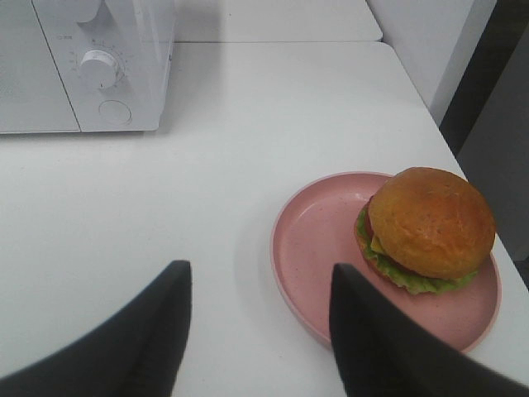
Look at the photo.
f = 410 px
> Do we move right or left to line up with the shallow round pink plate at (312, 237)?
Right.
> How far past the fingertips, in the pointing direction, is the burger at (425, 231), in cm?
Roughly 19.3 cm.
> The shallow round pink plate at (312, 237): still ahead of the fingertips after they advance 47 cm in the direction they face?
No.
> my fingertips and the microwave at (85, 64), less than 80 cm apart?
Yes.
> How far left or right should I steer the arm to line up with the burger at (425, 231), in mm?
132 mm to the right.
